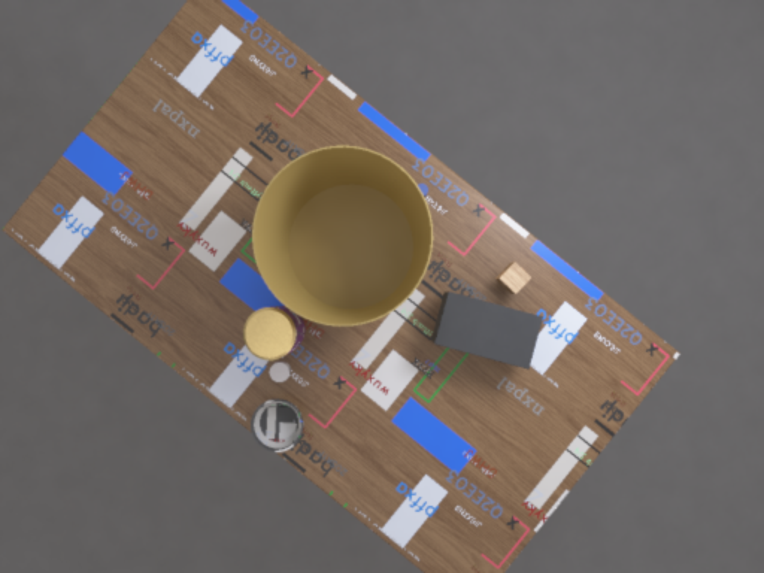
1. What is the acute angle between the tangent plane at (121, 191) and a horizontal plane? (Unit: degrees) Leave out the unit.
0
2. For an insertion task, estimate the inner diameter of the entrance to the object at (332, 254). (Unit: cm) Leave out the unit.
22.2
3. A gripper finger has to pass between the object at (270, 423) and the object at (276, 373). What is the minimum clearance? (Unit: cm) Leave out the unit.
2.5
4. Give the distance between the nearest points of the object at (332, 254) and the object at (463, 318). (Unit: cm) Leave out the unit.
5.3
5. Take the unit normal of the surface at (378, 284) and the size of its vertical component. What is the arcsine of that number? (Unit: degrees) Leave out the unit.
90
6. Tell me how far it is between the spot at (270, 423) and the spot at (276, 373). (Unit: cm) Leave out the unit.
8.2
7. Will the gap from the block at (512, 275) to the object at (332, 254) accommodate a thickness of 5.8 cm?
Yep.
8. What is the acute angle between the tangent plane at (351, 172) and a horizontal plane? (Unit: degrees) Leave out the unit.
84
